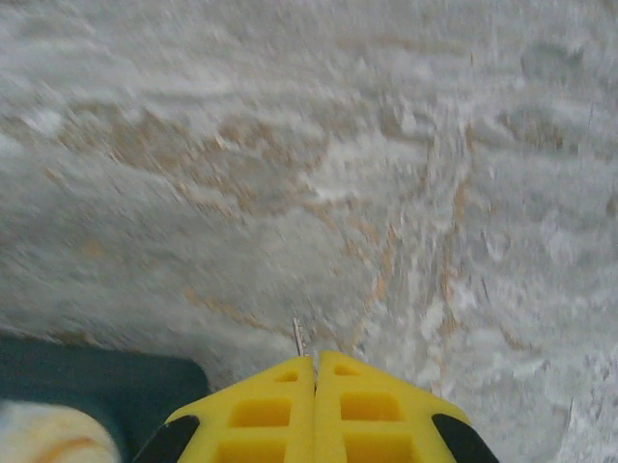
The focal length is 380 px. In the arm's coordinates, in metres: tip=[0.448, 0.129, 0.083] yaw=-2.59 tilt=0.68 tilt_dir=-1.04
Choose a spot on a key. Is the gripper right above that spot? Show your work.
Key: pixel (297, 338)
Where the gripper would land: (312, 352)
Error right in the picture ≈ -0.006 m
Error up in the picture ≈ 0.006 m
Picture right, in the arm's axes = (cos(yaw), sin(yaw)) = (cos(-2.59), sin(-2.59)) = (-0.852, -0.524)
Picture up, in the arm's axes = (-sin(yaw), cos(yaw)) = (0.524, -0.852)
Move = error right × picture right + error up × picture up = -0.006 × (-0.852, -0.524) + 0.006 × (0.524, -0.852) = (0.008, -0.002) m
Goal = tip + move = (0.448, 0.129) + (0.008, -0.002) = (0.456, 0.127) m
Length of the move = √(0.008² + (-0.002)²) = 0.008 m
Lined up (within 0.02 m)? 0.008 < 0.02, so yes
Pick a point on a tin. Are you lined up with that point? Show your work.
Tin: pixel (97, 376)
Where the gripper would land: (312, 352)
Error right in the picture ≈ -0.083 m
Error up in the picture ≈ -0.009 m
Picture right, in the arm's axes = (cos(yaw), sin(yaw)) = (cos(-2.59), sin(-2.59)) = (-0.852, -0.524)
Picture up, in the arm's axes = (-sin(yaw), cos(yaw)) = (0.524, -0.852)
Move = error right × picture right + error up × picture up = -0.083 × (-0.852, -0.524) + (-0.009) × (0.524, -0.852) = (0.066, 0.051) m
Goal = tip + move = (0.448, 0.129) + (0.066, 0.051) = (0.514, 0.180) m
Length of the move = √(0.066² + 0.051²) = 0.083 m
Lined up (within 0.02 m)? 0.083 ≥ 0.02, so no
